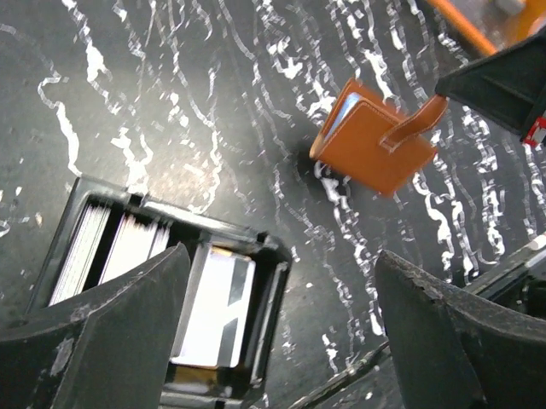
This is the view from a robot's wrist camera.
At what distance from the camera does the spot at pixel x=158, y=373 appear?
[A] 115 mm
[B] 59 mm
A

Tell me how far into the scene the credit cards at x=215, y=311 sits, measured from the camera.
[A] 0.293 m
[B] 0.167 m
A

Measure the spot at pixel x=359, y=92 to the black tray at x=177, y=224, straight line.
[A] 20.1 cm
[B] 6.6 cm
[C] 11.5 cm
A

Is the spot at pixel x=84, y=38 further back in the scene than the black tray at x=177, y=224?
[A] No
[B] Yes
B

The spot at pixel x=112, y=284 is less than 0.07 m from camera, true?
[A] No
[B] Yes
A

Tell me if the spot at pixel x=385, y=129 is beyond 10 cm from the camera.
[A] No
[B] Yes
B

